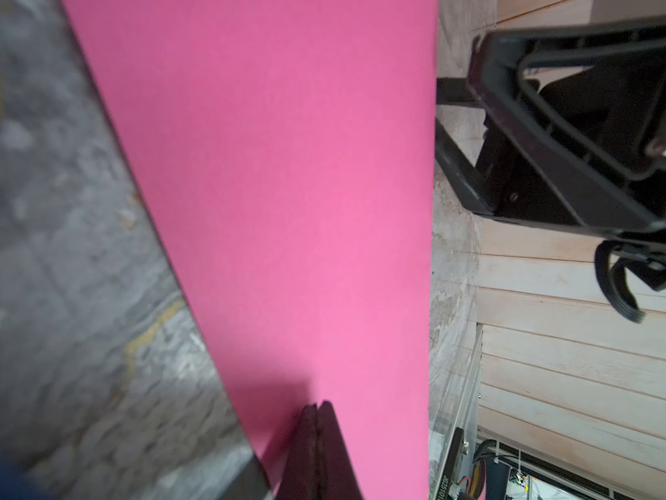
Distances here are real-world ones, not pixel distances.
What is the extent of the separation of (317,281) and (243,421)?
4.1cm

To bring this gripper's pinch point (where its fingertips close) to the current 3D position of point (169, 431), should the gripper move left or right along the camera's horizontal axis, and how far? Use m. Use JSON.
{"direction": "left", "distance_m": 0.030}

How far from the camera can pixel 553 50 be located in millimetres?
97

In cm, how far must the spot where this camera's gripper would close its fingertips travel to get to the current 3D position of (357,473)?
5.9

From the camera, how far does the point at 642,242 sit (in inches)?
4.34

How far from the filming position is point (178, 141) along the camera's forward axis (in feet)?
0.17

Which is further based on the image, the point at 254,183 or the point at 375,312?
the point at 375,312

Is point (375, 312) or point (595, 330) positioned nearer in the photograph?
point (375, 312)

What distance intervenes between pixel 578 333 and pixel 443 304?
1.303ft

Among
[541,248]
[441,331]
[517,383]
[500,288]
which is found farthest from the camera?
[517,383]

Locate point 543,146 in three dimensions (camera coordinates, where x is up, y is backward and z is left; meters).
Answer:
(0.033, -0.100, -0.072)

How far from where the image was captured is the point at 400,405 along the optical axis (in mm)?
163

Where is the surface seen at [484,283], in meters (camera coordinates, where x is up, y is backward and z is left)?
(-0.059, -0.531, -0.278)

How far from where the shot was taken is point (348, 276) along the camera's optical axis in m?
0.10

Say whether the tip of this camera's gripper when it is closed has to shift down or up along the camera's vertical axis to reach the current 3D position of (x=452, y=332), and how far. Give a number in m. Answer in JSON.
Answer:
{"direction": "down", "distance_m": 0.032}

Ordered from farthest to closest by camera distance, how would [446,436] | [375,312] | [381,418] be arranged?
[446,436]
[381,418]
[375,312]

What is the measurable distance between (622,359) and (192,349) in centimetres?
65.3

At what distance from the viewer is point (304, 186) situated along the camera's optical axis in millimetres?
78

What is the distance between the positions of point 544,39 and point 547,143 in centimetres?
3.1

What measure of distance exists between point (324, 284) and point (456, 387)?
1.170ft

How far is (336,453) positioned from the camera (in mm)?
70

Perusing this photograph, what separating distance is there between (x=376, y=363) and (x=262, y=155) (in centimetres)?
10.1

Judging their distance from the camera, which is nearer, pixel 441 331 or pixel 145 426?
pixel 145 426

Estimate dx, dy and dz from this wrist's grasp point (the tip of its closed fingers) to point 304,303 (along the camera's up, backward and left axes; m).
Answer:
(0.036, 0.010, 0.004)

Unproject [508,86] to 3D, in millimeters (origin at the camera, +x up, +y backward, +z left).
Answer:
(50, -95, -57)

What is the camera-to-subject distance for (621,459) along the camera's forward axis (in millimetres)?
523

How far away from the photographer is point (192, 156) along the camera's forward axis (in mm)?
52
